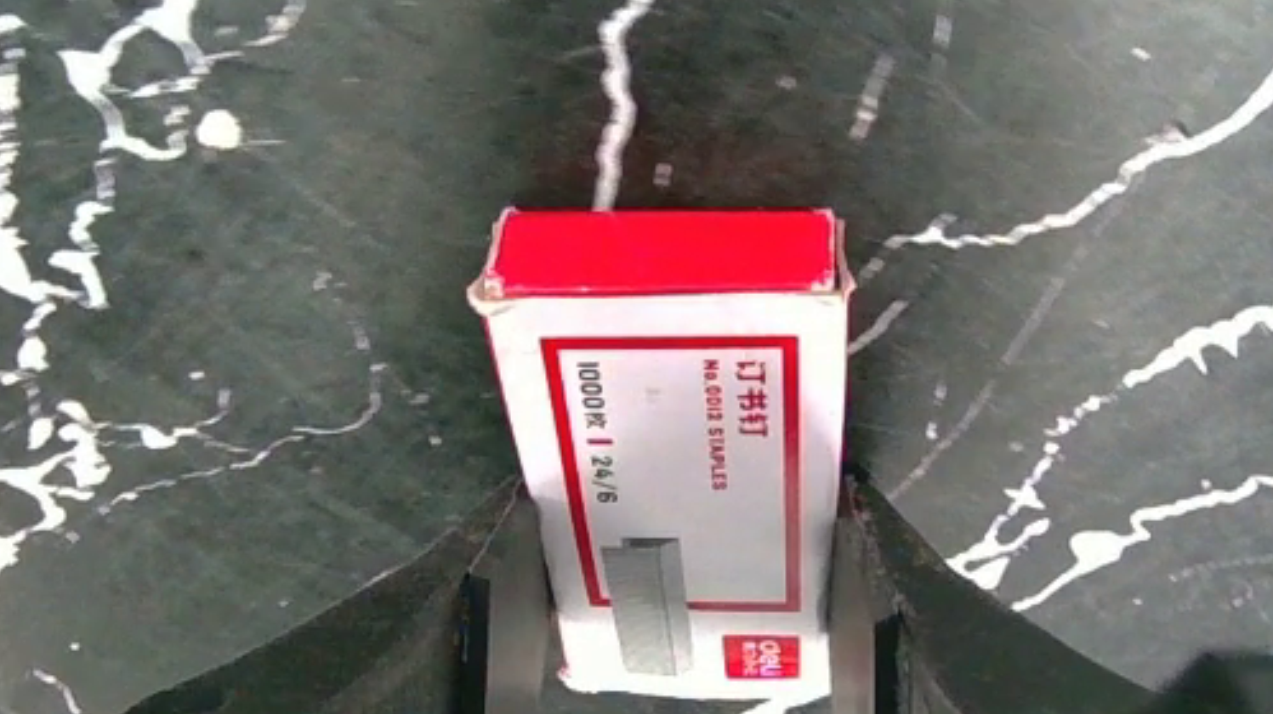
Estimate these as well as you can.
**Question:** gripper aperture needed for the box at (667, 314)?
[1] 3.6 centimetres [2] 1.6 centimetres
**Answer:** [1]

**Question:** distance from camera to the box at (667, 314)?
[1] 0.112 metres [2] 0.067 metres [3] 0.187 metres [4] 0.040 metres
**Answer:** [1]

